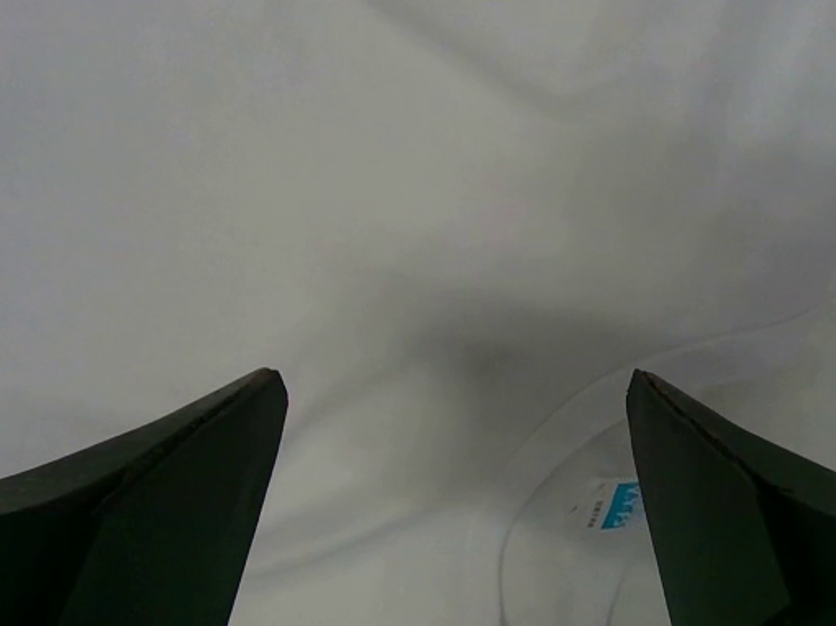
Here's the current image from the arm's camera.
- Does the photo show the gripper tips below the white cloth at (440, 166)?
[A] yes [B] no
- A
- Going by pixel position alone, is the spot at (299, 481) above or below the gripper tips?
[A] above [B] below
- B
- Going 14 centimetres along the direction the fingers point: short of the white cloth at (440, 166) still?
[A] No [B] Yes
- A
